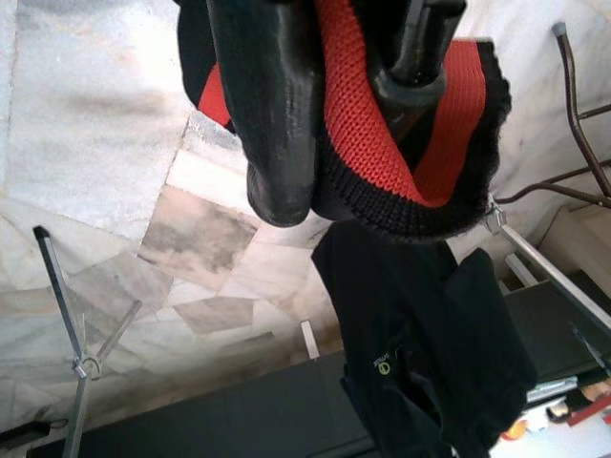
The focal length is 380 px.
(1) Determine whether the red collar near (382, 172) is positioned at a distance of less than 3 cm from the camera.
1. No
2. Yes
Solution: 1. No
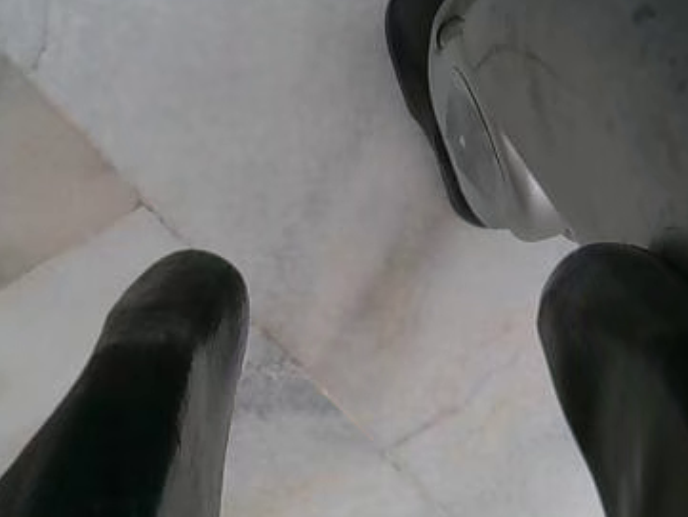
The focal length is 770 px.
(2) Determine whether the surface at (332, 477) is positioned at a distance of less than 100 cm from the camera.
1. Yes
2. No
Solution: 1. Yes
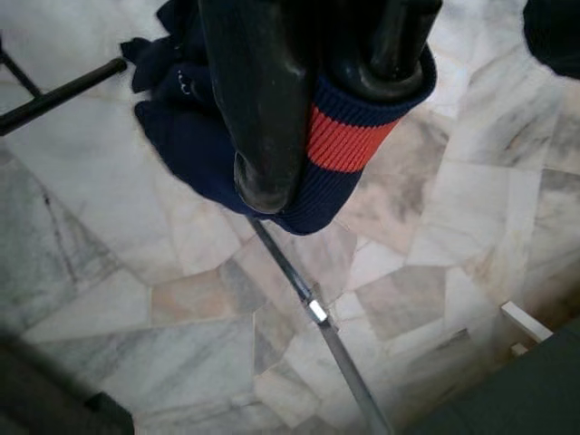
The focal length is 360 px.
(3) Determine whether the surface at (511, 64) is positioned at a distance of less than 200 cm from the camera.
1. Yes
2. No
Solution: 1. Yes
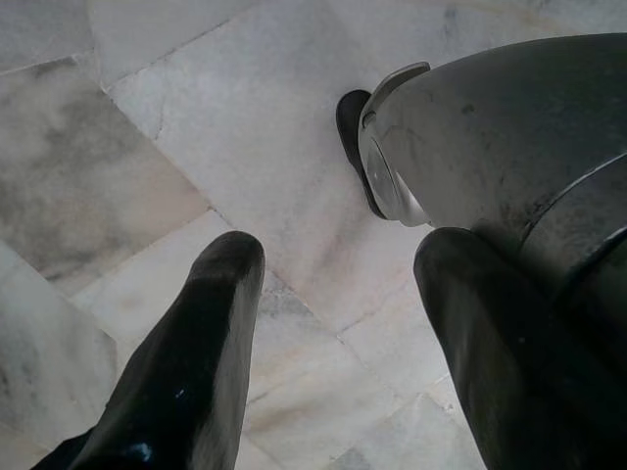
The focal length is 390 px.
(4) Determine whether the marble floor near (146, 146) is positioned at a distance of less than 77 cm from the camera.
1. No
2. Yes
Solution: 2. Yes
